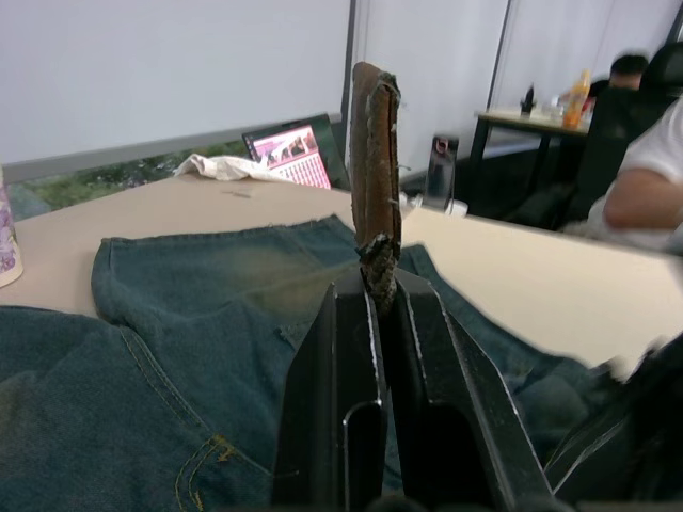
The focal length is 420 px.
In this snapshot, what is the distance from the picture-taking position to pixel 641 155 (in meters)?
0.89

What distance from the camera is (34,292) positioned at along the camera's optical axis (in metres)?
0.35

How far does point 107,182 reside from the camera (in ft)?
2.70

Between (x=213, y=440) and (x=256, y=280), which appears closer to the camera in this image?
(x=213, y=440)

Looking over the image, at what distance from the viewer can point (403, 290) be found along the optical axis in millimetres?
77

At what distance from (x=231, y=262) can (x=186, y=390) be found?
0.18m

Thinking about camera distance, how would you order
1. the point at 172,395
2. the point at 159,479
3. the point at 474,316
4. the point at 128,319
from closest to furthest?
the point at 159,479
the point at 172,395
the point at 128,319
the point at 474,316

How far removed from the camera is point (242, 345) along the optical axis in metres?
0.29

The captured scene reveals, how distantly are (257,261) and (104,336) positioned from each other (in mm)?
174

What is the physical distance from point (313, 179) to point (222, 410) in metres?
0.81

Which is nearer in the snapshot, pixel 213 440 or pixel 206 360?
pixel 213 440

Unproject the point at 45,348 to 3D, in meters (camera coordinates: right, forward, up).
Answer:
(-0.191, 0.267, -0.061)

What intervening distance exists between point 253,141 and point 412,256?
0.54 m

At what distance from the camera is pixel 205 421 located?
0.774 feet

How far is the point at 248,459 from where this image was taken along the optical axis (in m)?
0.22

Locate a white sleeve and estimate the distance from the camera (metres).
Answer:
(664, 147), 0.866 metres

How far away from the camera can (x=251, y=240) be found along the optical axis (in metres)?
0.47

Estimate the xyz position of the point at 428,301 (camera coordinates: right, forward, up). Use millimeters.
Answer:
(15, 75, -8)
